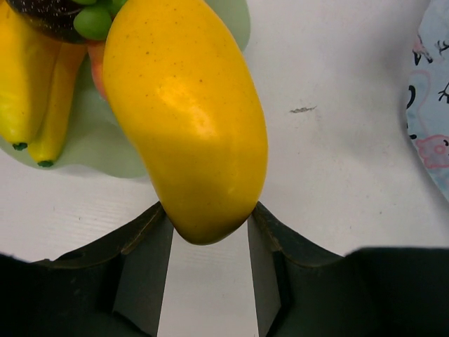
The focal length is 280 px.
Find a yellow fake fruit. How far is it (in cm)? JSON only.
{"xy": [181, 94], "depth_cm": 9.8}
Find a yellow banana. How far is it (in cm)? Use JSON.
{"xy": [45, 147], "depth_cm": 18.9}
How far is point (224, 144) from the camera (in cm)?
10.5
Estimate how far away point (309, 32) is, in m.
0.284
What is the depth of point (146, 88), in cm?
9.8
